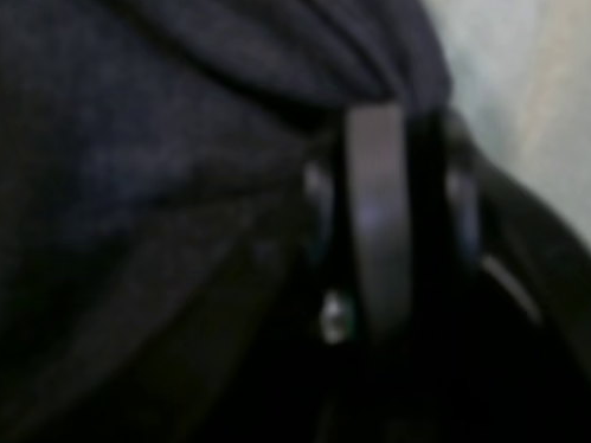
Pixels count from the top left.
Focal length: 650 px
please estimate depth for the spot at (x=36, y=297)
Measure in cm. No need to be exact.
Roughly 13 centimeters.
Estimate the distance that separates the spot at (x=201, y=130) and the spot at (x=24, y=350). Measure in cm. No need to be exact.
That's roughly 5 centimeters.
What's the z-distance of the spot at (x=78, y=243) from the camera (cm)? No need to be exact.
The spot at (x=78, y=243) sits about 13 centimeters away.
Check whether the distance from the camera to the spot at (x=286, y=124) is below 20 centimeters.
Yep
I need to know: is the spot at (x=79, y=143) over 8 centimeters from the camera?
Yep
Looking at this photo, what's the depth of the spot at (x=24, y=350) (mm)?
Around 127 millimeters.
